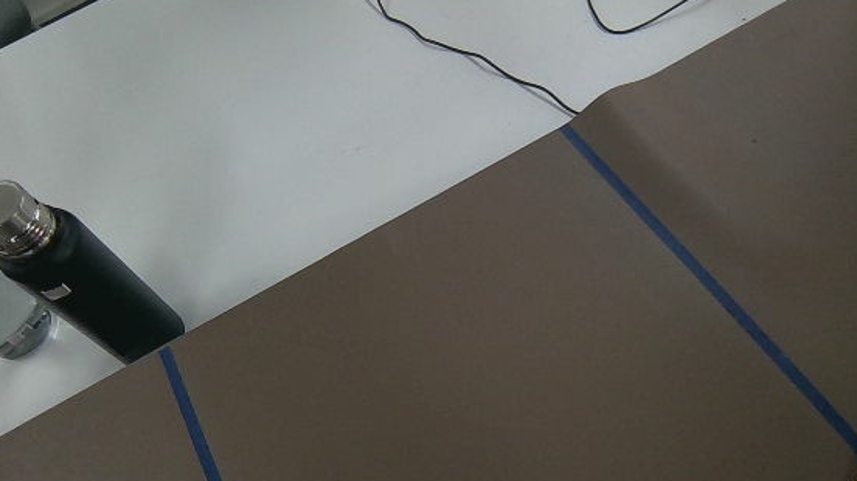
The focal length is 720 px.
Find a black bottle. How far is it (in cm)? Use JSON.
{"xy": [44, 245], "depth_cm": 55.2}
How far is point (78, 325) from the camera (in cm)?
62.0
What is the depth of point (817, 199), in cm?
58.1
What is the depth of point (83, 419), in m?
0.583
